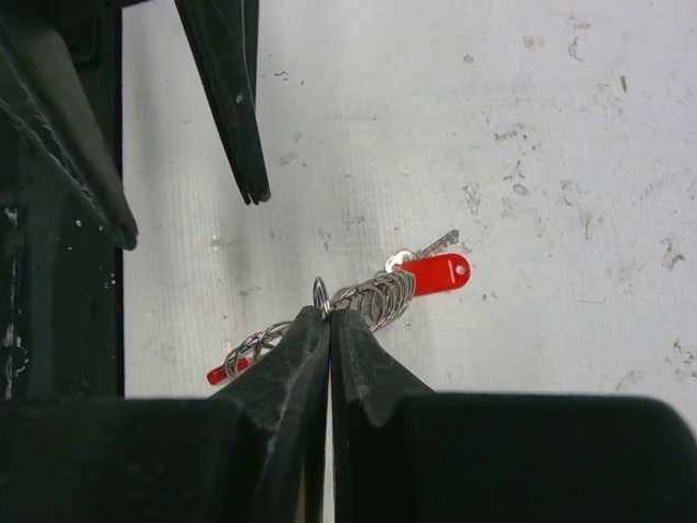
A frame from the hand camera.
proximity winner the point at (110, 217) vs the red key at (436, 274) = The point at (110, 217).
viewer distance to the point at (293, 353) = 10 centimetres.
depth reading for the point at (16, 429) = 3 centimetres.
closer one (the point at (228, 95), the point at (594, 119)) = The point at (228, 95).
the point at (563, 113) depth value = 32 centimetres.
